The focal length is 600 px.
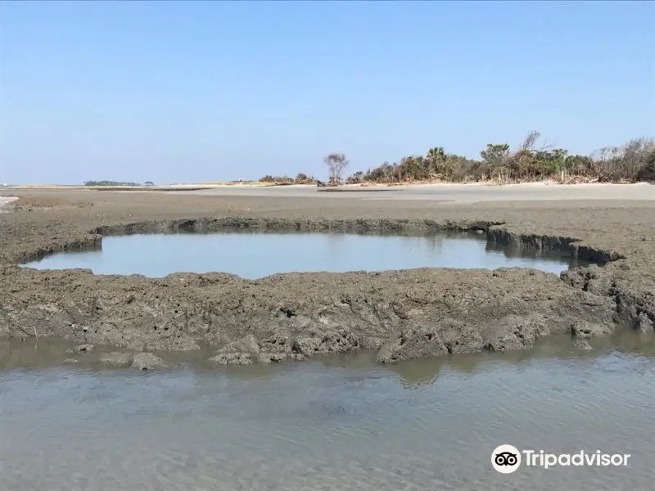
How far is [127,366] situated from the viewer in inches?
239

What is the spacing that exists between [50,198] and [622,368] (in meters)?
36.5

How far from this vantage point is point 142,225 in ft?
63.9

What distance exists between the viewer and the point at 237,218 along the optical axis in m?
20.7

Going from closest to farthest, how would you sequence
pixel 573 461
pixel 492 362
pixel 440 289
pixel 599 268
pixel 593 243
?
pixel 573 461 → pixel 492 362 → pixel 440 289 → pixel 599 268 → pixel 593 243

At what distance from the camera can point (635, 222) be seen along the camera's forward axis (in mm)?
15031

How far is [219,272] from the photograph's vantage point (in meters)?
8.69

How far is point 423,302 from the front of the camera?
23.4 ft

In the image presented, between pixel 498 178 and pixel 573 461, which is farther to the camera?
pixel 498 178

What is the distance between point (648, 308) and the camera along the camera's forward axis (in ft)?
24.3

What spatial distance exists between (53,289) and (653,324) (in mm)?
7545

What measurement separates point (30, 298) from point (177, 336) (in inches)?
80.1

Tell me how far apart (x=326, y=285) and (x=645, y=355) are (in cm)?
378

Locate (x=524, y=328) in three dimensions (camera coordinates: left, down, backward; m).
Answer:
(-2.23, 0.94, -6.82)

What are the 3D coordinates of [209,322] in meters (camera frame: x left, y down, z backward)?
(1.38, 0.90, -6.99)

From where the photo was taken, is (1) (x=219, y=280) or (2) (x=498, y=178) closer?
(1) (x=219, y=280)

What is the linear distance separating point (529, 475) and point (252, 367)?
2908 millimetres

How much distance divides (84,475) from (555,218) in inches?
631

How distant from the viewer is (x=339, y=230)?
1898 centimetres

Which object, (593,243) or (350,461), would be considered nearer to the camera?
(350,461)

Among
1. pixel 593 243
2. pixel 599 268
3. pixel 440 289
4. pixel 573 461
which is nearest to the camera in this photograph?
pixel 573 461

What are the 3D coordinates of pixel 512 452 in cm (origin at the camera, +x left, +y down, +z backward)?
(-131, 146, -425)

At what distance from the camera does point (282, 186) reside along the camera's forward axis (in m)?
63.0
